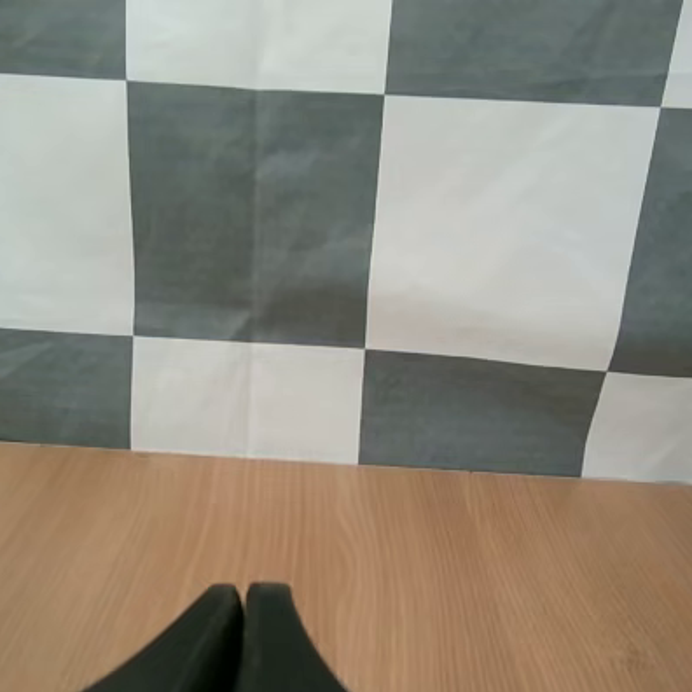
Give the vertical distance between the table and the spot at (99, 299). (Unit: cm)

9.6 centimetres

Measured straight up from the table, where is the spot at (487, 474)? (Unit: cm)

0.0 centimetres

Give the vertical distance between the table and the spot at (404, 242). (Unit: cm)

14.8 centimetres

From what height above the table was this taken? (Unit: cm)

23.8 centimetres

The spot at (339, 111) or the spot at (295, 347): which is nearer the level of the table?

the spot at (295, 347)

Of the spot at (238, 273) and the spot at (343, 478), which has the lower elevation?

the spot at (343, 478)

